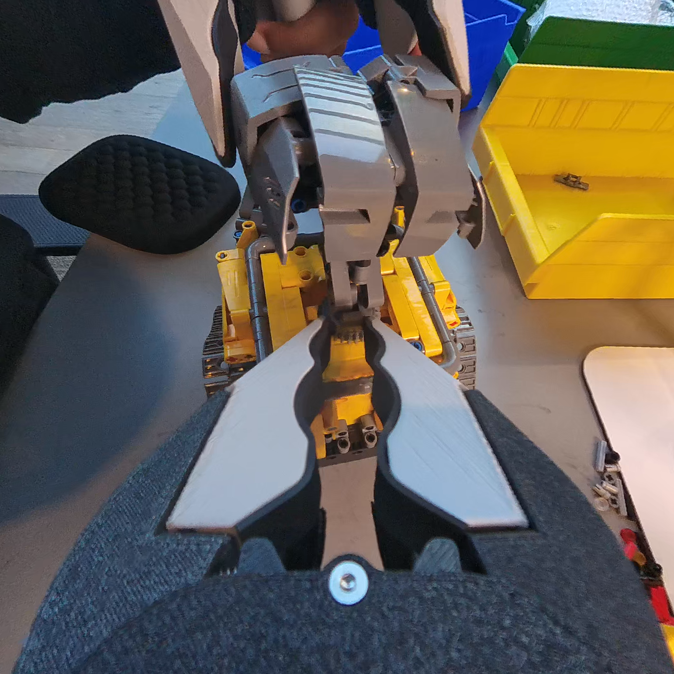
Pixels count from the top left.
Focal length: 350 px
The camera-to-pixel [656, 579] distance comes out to 19.4 cm.
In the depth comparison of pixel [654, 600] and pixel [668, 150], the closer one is pixel [654, 600].
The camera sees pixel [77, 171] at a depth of 36.8 cm.
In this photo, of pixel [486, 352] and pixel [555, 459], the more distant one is pixel [486, 352].
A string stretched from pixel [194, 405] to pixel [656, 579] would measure 31.5 cm.
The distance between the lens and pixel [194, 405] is 25.7 cm.
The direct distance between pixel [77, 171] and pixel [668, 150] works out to 63.4 cm.
